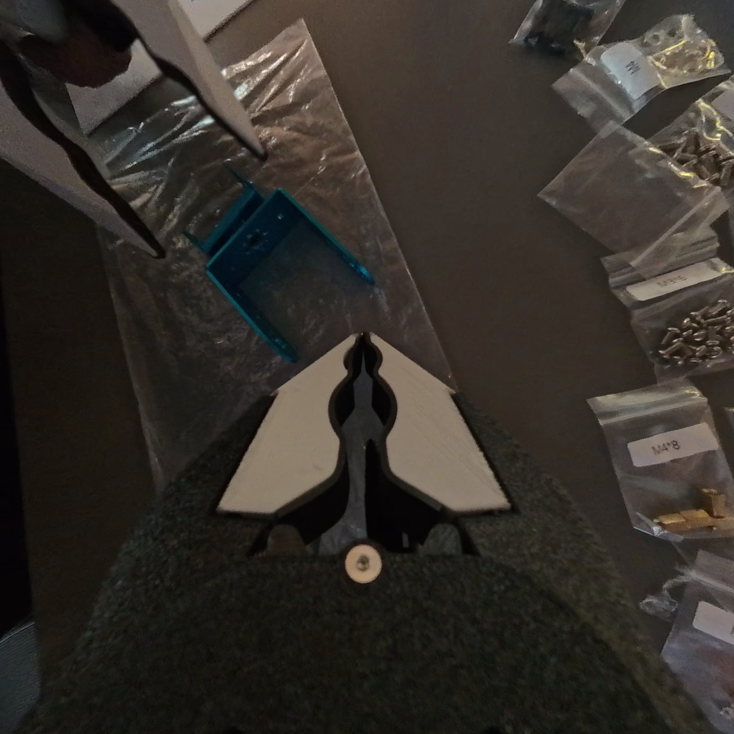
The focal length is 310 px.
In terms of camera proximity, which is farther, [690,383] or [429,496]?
[690,383]

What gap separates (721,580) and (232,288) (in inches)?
9.43

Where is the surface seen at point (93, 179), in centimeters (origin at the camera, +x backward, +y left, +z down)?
(-14.6, 13.0, -8.9)

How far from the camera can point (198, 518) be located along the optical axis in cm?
6.2

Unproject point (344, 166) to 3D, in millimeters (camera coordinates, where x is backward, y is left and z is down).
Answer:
(-169, 12, -110)

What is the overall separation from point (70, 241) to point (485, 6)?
0.286 m

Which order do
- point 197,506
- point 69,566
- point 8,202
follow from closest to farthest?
point 197,506 → point 69,566 → point 8,202

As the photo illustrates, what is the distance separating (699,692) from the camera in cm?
11.4

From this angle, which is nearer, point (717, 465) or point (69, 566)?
point (717, 465)

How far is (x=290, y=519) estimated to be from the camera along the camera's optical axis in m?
0.064

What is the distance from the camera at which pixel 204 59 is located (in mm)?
131

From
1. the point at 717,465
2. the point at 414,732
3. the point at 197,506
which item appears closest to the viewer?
the point at 414,732

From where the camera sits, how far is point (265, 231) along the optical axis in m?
0.162

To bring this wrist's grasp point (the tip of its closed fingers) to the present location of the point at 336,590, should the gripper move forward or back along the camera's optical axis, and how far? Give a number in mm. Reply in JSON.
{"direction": "back", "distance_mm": 104}

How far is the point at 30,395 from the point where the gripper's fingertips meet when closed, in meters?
0.233

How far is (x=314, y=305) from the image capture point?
0.166 m

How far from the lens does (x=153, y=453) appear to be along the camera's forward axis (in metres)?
0.179

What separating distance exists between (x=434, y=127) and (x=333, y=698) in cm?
20.9

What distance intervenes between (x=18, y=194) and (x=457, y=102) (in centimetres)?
30.9

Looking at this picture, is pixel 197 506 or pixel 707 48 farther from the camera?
pixel 707 48

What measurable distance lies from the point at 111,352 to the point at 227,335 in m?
0.084

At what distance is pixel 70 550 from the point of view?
18.6 cm

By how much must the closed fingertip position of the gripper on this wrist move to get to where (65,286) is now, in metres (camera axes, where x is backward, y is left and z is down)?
(-0.055, 0.203, -0.039)

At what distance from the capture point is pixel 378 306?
15.8 centimetres

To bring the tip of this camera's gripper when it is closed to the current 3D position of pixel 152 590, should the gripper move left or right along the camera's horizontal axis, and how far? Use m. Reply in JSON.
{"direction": "left", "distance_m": 0.035}

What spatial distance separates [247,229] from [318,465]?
0.133 meters

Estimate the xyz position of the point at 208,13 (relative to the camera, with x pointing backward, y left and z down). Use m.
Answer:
(-0.200, 0.103, -0.230)
